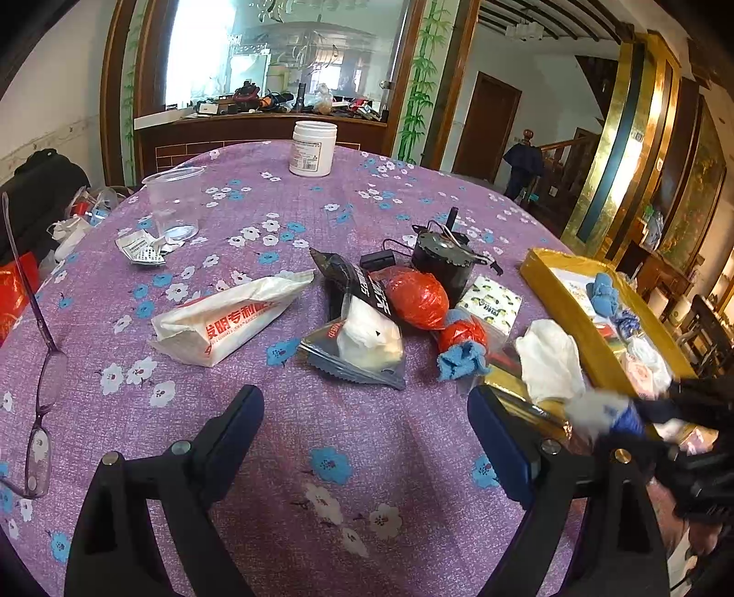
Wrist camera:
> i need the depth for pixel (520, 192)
I'd estimate 2.924 metres.
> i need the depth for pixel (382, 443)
I'd estimate 0.151 metres.
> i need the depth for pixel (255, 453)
I'd estimate 0.132 metres.
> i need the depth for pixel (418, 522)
I'd estimate 0.116 metres.
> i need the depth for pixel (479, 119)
I'd estimate 3.836 metres.
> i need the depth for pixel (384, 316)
I'd estimate 0.184 metres.
